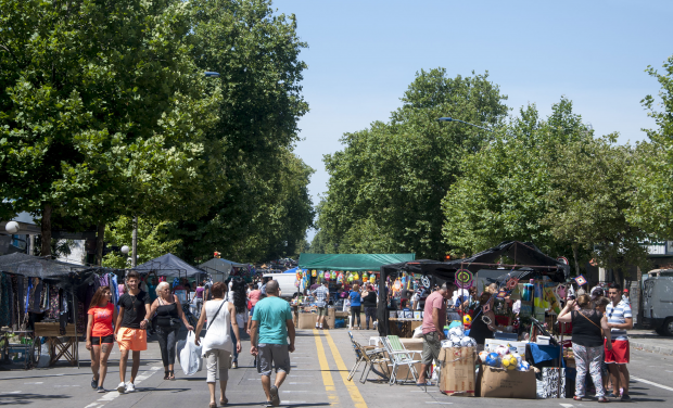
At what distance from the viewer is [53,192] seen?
19.2 meters

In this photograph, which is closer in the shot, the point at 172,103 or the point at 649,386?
the point at 649,386

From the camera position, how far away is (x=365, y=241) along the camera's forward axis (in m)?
66.7

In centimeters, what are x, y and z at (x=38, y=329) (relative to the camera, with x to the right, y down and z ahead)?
(-598, 252, 1411)

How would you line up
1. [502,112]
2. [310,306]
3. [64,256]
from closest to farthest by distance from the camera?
[310,306], [64,256], [502,112]

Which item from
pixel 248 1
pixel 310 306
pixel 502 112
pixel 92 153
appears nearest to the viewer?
pixel 92 153

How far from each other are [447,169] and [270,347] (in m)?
43.1

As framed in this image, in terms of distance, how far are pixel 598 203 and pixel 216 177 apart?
51.0 ft

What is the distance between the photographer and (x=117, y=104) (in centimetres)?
2097

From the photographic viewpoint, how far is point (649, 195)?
24.2m

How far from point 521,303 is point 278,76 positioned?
911 inches

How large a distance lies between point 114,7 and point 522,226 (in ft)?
75.2

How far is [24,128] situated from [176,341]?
9.91m

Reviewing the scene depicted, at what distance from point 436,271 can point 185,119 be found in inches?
372

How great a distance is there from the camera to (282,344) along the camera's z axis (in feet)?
30.8

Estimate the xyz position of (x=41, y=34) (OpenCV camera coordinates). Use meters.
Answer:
(-8.07, -4.65, 19.25)

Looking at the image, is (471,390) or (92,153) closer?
(471,390)

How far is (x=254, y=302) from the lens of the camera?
16891 mm

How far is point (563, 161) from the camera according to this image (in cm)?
3409

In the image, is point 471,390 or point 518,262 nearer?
point 471,390

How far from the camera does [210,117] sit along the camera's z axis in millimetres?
27703

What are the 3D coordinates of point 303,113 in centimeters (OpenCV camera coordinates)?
(-178, -488, 3788)

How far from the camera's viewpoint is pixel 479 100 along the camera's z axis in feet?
213
